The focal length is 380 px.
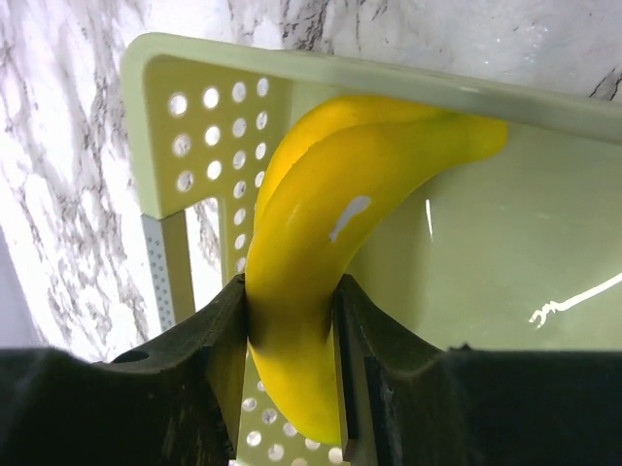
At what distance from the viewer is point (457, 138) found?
123 mm

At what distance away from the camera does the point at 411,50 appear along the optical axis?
15.1 cm

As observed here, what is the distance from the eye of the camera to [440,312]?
0.198 metres

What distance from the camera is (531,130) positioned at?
0.467 ft

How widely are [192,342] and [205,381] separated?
11 millimetres

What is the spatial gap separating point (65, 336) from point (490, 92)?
60.3 cm

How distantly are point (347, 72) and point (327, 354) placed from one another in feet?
0.314

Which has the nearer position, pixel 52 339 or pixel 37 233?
pixel 37 233

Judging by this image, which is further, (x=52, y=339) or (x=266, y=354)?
(x=52, y=339)

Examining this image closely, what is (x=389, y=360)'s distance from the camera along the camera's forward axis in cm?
6.8

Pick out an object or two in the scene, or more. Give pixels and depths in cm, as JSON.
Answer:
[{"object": "banana", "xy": [361, 183], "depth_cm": 10.7}]

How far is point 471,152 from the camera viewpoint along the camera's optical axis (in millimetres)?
130

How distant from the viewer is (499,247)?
0.552ft

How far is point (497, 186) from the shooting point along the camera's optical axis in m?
0.157

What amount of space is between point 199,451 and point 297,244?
5.8 cm

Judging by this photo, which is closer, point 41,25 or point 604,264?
point 604,264

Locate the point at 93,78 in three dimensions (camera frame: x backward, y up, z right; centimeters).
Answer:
(-25.7, 10.8, -15.0)

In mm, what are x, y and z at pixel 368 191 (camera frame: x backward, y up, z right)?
(-108, 12, 15)
